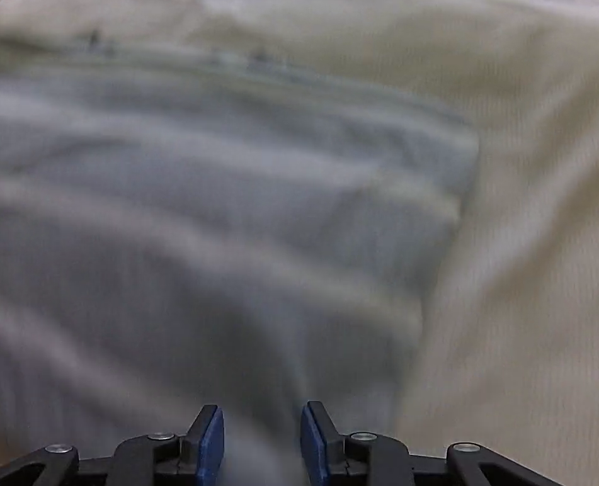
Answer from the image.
For this image, is the camera closer to the spot at (598, 9) or not, when compared with the spot at (312, 19)?
No
Camera distance of the spot at (587, 264) in m? Round it.
0.22
Compared with the spot at (475, 163), is the spot at (47, 328) farther from the camera?
No
How far is the spot at (47, 328) to the spot at (312, 19) in m? Round it.
0.31
How far is the spot at (598, 9) away from the spot at (198, 214) in m? Round it.
0.63
